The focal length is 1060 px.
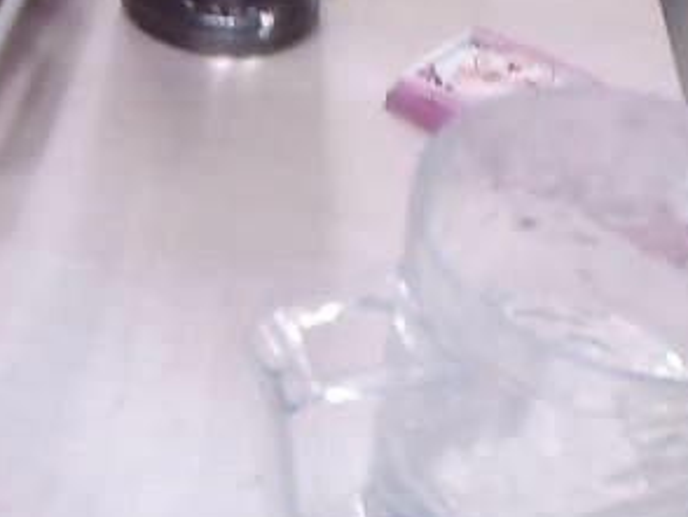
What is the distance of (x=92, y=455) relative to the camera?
24.9cm

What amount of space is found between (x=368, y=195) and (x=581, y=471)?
170mm

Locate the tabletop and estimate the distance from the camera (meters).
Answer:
(62, 466), 0.246 meters

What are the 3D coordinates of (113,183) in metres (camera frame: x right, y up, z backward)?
(-0.068, 0.022, -0.320)

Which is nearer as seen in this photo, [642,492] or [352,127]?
[642,492]

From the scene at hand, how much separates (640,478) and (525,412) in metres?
0.023

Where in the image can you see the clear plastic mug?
[588, 384]

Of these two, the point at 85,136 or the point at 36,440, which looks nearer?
the point at 36,440

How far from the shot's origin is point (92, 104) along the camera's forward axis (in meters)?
0.347

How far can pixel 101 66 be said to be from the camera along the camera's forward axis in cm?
36.3

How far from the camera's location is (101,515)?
237 mm

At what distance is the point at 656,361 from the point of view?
225 mm

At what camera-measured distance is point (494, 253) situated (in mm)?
226

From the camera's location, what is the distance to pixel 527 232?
0.224 m

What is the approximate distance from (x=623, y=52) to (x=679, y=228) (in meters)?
0.211

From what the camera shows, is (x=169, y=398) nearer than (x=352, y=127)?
Yes

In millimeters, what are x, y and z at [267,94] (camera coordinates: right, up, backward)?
(-25, 55, -362)

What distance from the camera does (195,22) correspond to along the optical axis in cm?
37.0

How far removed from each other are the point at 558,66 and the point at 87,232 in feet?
0.583
